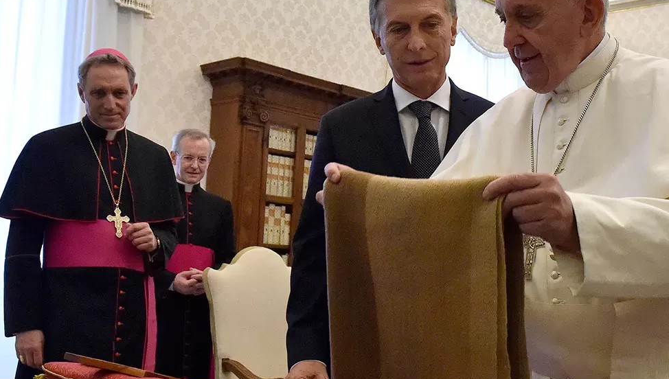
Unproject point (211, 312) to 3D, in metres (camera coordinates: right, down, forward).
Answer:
(-0.56, 0.56, 3.78)

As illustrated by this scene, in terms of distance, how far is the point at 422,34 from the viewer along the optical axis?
6.63 ft

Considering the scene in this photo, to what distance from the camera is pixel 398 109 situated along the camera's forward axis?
2.12 m

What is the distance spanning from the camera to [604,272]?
118 cm

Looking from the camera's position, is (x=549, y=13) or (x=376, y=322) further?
(x=549, y=13)

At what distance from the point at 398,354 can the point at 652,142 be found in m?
0.62

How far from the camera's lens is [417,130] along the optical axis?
83.1 inches

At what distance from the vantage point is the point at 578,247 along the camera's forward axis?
3.95 ft

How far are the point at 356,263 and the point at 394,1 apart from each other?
993 mm

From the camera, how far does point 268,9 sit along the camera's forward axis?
8568 millimetres

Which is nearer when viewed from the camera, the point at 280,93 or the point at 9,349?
the point at 9,349

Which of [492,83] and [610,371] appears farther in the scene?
[492,83]

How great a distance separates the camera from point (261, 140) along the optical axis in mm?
7793

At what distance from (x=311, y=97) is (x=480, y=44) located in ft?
11.9

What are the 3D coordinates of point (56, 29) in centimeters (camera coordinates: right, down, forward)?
(-228, -131, 699)

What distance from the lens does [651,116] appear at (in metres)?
1.51

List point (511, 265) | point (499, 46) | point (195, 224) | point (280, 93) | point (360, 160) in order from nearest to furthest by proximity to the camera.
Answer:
point (511, 265)
point (360, 160)
point (195, 224)
point (280, 93)
point (499, 46)

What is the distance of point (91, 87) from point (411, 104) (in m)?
1.82

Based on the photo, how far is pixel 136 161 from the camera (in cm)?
363

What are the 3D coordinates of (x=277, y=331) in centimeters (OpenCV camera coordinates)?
(-27, 68, 398)

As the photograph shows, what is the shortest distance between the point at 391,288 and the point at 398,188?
0.14 m

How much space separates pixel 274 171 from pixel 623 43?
6927mm

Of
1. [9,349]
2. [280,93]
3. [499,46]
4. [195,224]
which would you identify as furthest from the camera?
[499,46]
